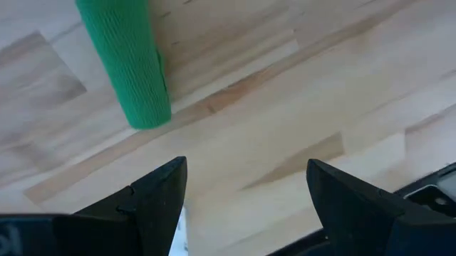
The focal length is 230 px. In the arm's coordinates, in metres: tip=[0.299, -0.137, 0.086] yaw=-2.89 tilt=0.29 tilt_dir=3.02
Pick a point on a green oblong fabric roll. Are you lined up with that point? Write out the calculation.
Green oblong fabric roll: pixel (128, 64)
Where the gripper would land: (213, 107)
Error right in the image: about -0.055 m
Error up in the image: about 0.041 m
Image right, in the arm's axes = (cos(yaw), sin(yaw)) = (cos(-2.89), sin(-2.89)) = (-0.969, -0.249)
Image up, in the arm's axes = (-sin(yaw), cos(yaw)) = (0.249, -0.969)
Move = error right * image right + error up * image up = -0.055 * (-0.969, -0.249) + 0.041 * (0.249, -0.969) = (0.064, -0.026) m
Goal = tip + move = (0.299, -0.137) + (0.064, -0.026) = (0.363, -0.163) m
Distance to move = sqrt(0.064^2 + (-0.026)^2) = 0.069 m
Lined up (within 0.02 m)? 0.069 >= 0.02, so no
